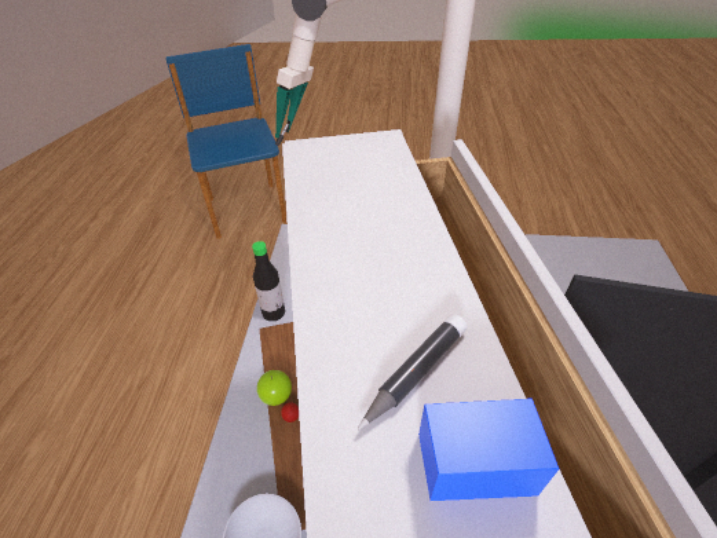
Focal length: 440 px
Depth estimate for the bottle at (x=267, y=285), please. Use cm.
Answer:
101 cm.
What's the length of the vector from the marker at (x=414, y=368) to the block at (x=485, y=450) (cm)?
Answer:
8 cm.
So how far away from us is the block at (x=485, y=450) in this picture (cm)?
Answer:
25 cm.
Give me the depth of the marker at (x=414, y=368). Use cm.
Answer:
32 cm.
Check whether point (x=339, y=372) lies at a greater depth than point (x=231, y=518). Write 1 for yes and 0 for no.
Answer:
0
